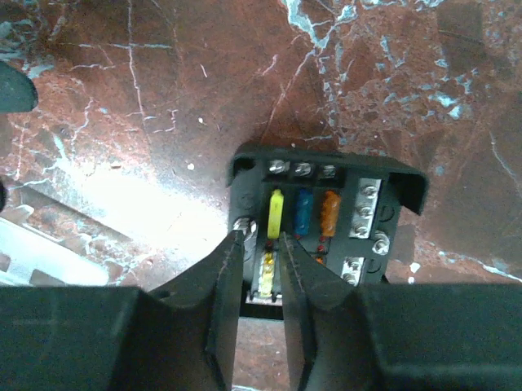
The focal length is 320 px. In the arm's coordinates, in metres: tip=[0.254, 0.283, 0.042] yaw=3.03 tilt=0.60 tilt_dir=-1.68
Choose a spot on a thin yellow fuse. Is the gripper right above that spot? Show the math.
Thin yellow fuse: pixel (276, 199)
Spot straight below the gripper: (251, 235)
Gap right in the image: about 0.012 m
Gap up in the image: about 0.020 m
Image right, in the arm's axes = (cos(yaw), sin(yaw)) = (cos(3.03), sin(3.03)) = (-0.994, 0.111)
Image up, in the arm's axes = (-sin(yaw), cos(yaw)) = (-0.111, -0.994)
Move = gap right * image right + gap up * image up = 0.012 * (-0.994, 0.111) + 0.020 * (-0.111, -0.994) = (-0.014, -0.019) m
New position = tip + move = (0.254, 0.283) + (-0.014, -0.019) = (0.240, 0.264) m
Length of the move = sqrt((-0.014)^2 + (-0.019)^2) = 0.024 m
Lined up (within 0.02 m)? 0.024 >= 0.02, so no
